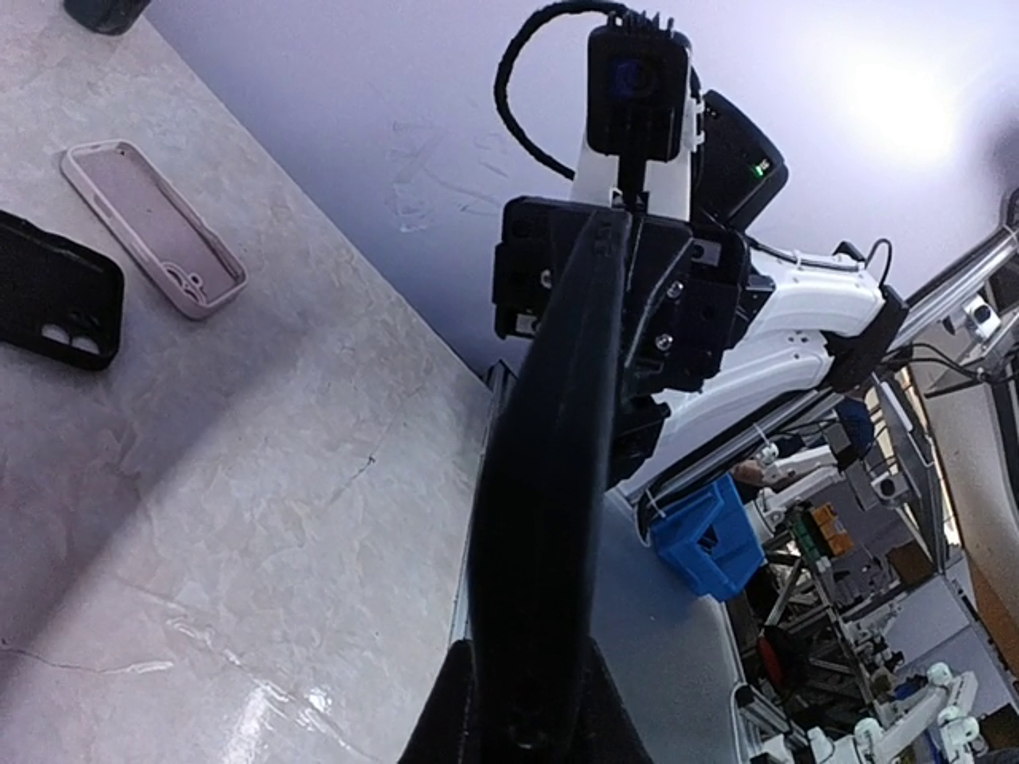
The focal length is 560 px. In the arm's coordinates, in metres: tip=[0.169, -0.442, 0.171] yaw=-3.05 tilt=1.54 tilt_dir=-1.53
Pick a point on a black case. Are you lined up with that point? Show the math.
Black case: at (61, 285)
Where the gripper would land if lowered vertically: below the picture
Gap right in the picture ~ -0.170 m
Gap up in the picture ~ 0.161 m
Picture right, in the arm's axes = (cos(yaw), sin(yaw)) = (cos(-3.05), sin(-3.05)) = (-0.996, -0.091)
Picture up, in the arm's axes = (-sin(yaw), cos(yaw)) = (0.091, -0.996)
Move = gap right * picture right + gap up * picture up = -0.170 * (-0.996, -0.091) + 0.161 * (0.091, -0.996) = (0.184, -0.145) m
Target = tip + move = (0.169, -0.442) + (0.184, -0.145) = (0.353, -0.587) m
Length of the move = sqrt(0.184**2 + (-0.145)**2) = 0.234 m
Lined up (within 0.02 m)? 0.234 >= 0.02, so no
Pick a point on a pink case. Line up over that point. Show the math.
Pink case: at (150, 218)
Where the gripper would land if lowered vertically: below the picture
Gap right in the picture ~ -0.180 m
Gap up in the picture ~ 0.266 m
Picture right, in the arm's axes = (cos(yaw), sin(yaw)) = (cos(-3.05), sin(-3.05)) = (-0.996, -0.091)
Picture up, in the arm's axes = (-sin(yaw), cos(yaw)) = (0.091, -0.996)
Move = gap right * picture right + gap up * picture up = -0.180 * (-0.996, -0.091) + 0.266 * (0.091, -0.996) = (0.203, -0.249) m
Target = tip + move = (0.169, -0.442) + (0.203, -0.249) = (0.372, -0.691) m
Length of the move = sqrt(0.203**2 + (-0.249)**2) = 0.321 m
Already lined up (within 0.02 m)? 0.321 >= 0.02, so no
